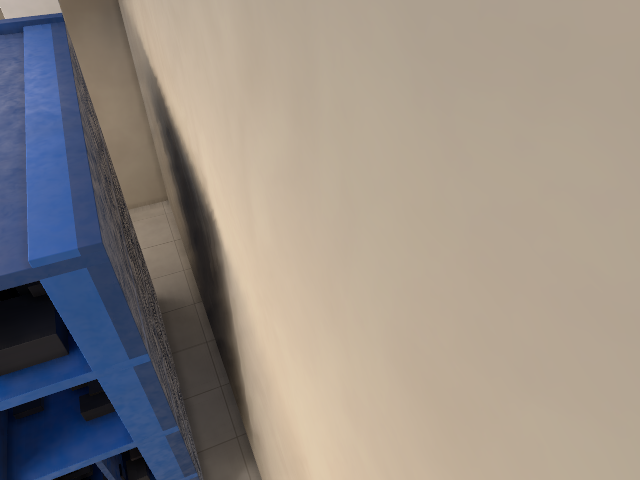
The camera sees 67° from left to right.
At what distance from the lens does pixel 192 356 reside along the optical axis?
2713 millimetres

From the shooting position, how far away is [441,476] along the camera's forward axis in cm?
34.7

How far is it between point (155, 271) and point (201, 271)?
40.28 inches

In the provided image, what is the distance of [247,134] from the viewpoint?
2.054 ft

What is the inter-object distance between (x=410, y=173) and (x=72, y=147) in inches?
46.87

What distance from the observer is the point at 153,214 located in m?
3.54

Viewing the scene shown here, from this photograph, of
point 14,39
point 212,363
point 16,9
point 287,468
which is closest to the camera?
point 287,468

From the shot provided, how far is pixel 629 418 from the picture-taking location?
17.7cm

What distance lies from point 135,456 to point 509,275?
77.03 inches

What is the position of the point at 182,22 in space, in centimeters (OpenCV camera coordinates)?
(-24.6, -39.0, 86.3)

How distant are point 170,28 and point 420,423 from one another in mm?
975

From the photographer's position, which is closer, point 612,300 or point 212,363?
point 612,300

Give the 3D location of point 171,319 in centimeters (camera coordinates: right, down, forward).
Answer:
(-89.0, 47.7, 288.7)

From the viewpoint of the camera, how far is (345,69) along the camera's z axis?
1.033 ft

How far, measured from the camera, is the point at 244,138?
0.65 m

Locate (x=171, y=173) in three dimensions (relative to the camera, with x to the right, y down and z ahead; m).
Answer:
(-0.737, -0.330, 2.388)

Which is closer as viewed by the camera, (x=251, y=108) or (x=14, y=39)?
(x=251, y=108)

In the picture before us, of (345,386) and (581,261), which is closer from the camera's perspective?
(581,261)

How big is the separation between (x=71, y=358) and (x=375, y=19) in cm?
129.3

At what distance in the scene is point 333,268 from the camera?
1.469ft

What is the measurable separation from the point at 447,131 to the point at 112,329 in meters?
1.13

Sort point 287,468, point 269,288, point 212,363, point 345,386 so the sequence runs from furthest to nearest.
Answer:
point 212,363 → point 287,468 → point 269,288 → point 345,386

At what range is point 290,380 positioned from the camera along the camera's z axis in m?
0.82
